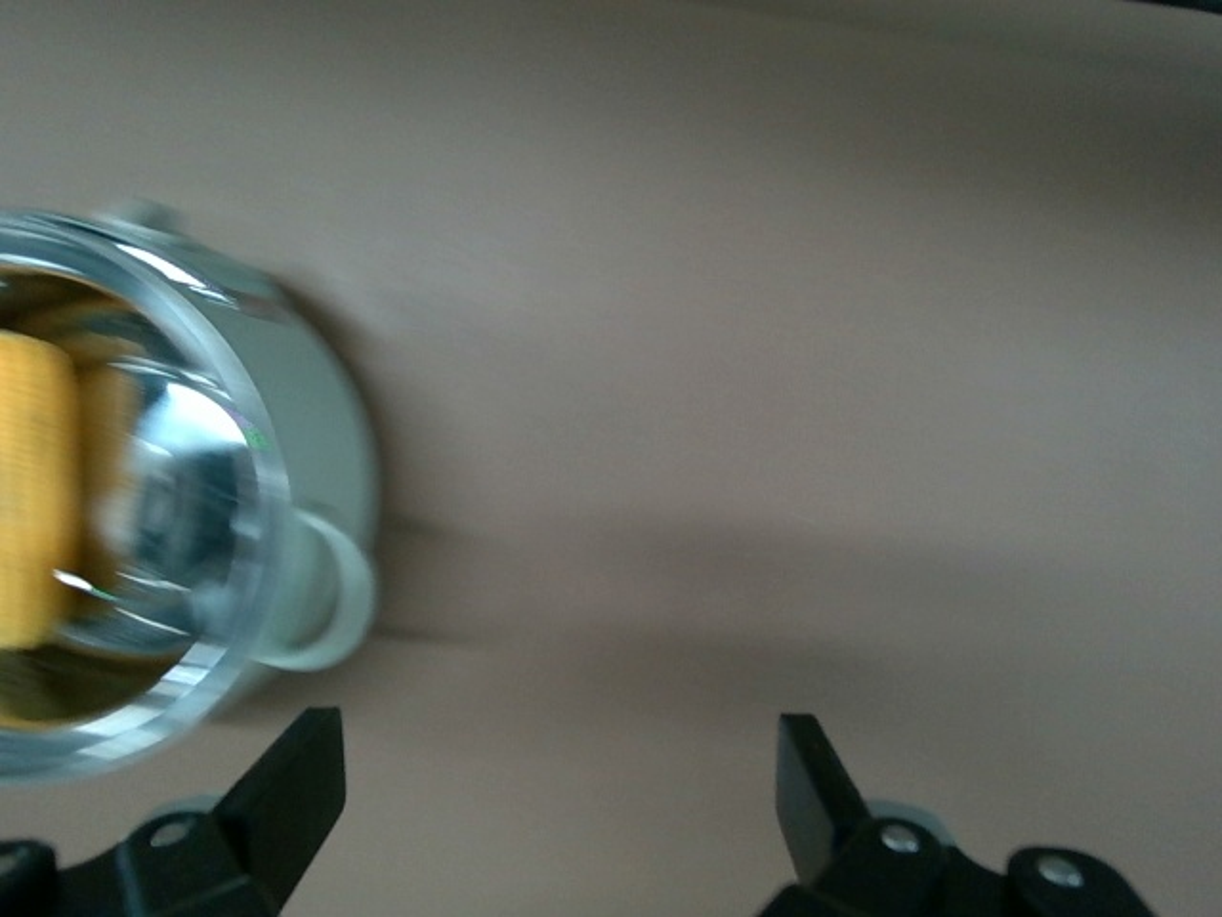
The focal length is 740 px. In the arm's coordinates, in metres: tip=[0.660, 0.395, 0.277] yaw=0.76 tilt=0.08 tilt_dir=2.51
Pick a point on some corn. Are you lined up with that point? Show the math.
Corn: at (41, 449)
Where the gripper would land: (600, 542)
Error right in the picture ≈ -0.242 m
Error up in the picture ≈ 0.062 m
Picture right, in the arm's axes = (cos(yaw), sin(yaw)) = (cos(0.76), sin(0.76)) = (0.725, 0.689)
Picture up, in the arm's axes = (-sin(yaw), cos(yaw)) = (-0.689, 0.725)
Move = error right × picture right + error up × picture up = -0.242 × (0.725, 0.689) + 0.062 × (-0.689, 0.725) = (-0.218, -0.122) m
Goal = tip + move = (0.660, 0.395) + (-0.218, -0.122) = (0.442, 0.273) m
Length of the move = √((-0.218)² + (-0.122)²) = 0.250 m
Lined up (within 0.02 m)? 0.250 ≥ 0.02, so no
